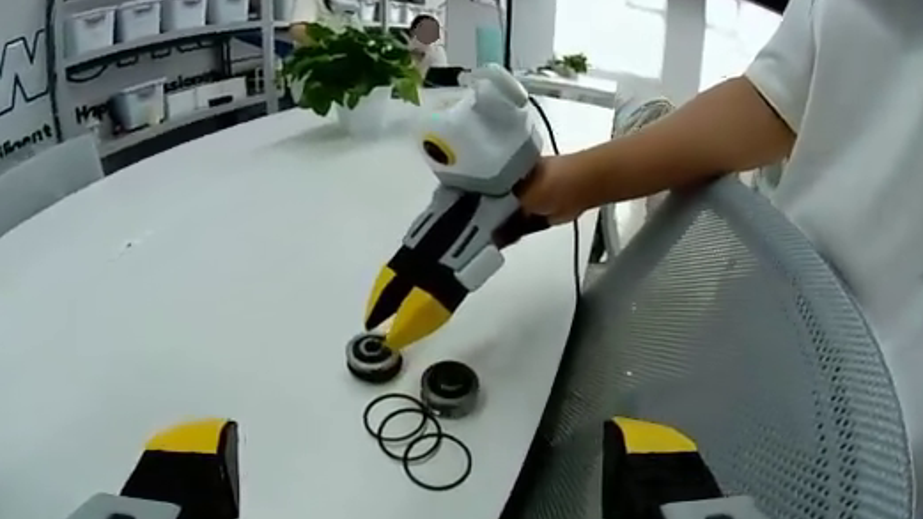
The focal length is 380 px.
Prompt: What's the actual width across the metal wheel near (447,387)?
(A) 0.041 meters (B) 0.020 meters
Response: (A)

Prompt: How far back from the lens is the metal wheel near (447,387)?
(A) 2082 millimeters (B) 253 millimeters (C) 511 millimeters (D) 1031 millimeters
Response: (B)

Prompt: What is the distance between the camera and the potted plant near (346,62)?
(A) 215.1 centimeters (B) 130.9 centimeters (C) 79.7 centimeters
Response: (C)

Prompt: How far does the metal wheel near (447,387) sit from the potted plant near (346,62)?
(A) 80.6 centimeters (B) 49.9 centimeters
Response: (A)

